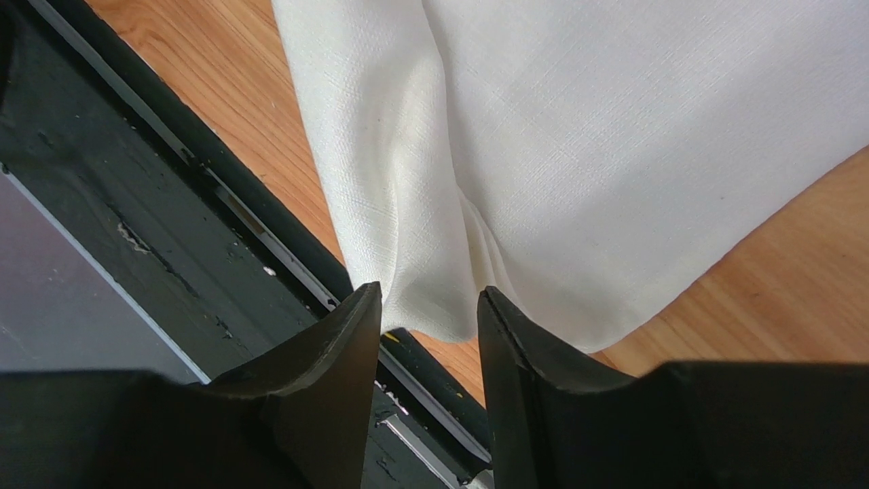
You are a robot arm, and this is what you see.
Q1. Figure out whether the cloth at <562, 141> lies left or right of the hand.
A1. right

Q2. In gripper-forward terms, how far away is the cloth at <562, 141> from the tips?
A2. 5 centimetres

